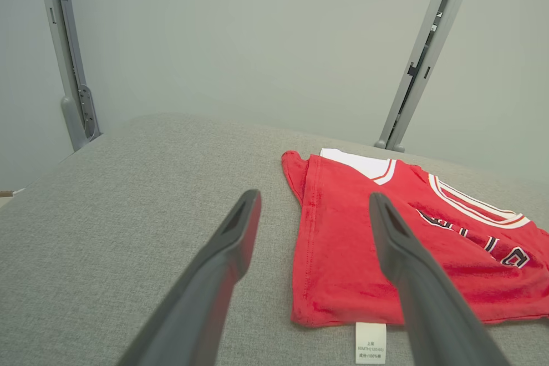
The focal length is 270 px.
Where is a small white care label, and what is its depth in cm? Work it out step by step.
Pixel: (369, 331)
Opposite edges: (355, 343), (385, 343)
Span in the image = 385 - 355 = 30 px
Real span: about 2.6 cm
Depth = focal length * real span / span in the image = 270 * 2.6 / 30 = 23.4 cm
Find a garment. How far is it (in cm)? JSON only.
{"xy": [522, 275], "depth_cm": 28.8}
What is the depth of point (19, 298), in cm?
20.1
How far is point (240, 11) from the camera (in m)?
0.73
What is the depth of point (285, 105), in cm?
86.9
